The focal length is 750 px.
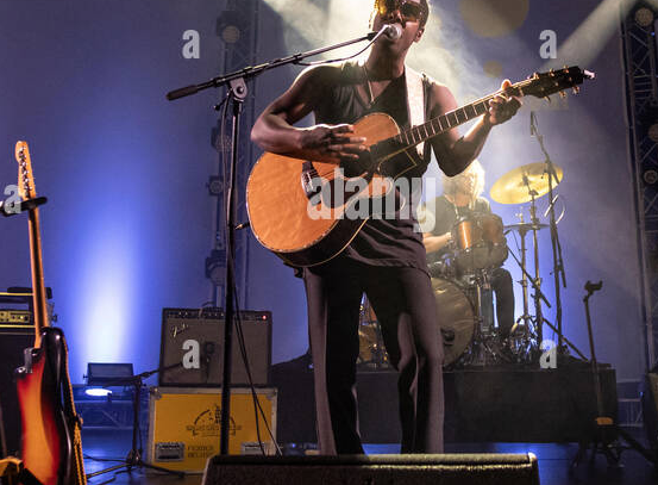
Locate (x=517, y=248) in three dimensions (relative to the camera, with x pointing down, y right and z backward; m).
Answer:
(0.08, 2.39, -9.34)

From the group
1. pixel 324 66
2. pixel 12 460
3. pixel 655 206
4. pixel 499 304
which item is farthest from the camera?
pixel 655 206

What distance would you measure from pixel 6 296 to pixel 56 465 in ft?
14.0

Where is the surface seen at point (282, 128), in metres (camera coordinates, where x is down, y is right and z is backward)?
(-0.47, -0.18, -3.12)

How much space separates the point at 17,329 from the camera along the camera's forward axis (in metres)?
6.59

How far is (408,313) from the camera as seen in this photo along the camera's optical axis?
2.84 meters

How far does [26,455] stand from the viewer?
2.94 metres

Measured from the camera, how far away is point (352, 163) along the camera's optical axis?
2996 mm

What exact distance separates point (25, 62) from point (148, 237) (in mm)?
2795

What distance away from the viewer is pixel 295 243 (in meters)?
2.97

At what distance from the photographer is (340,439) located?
2.82 meters

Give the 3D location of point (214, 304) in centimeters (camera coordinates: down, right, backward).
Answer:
(79, -143, -963)

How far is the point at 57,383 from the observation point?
9.54 ft

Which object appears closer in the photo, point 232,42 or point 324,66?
point 324,66

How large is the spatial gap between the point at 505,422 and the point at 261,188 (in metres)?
4.16

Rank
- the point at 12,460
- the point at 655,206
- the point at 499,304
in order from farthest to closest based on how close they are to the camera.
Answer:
the point at 655,206
the point at 499,304
the point at 12,460

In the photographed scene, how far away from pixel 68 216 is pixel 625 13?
788 centimetres

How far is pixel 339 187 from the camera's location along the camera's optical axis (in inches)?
117

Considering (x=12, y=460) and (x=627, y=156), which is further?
(x=627, y=156)

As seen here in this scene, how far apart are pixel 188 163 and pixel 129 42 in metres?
1.87

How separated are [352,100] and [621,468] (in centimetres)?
422

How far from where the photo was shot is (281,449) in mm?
6518

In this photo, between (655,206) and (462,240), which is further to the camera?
(655,206)
